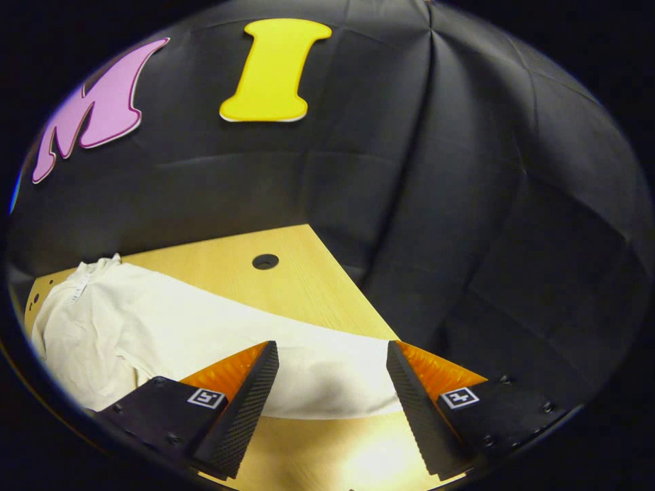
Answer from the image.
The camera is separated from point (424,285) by 54.9 centimeters.
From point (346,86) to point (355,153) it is 18.8 centimeters.
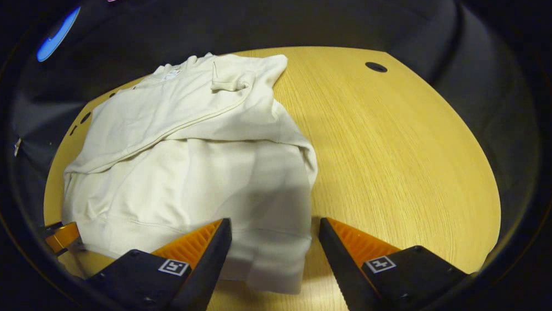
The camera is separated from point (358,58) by 35.5 centimeters.
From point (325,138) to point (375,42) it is 45.6 centimeters.
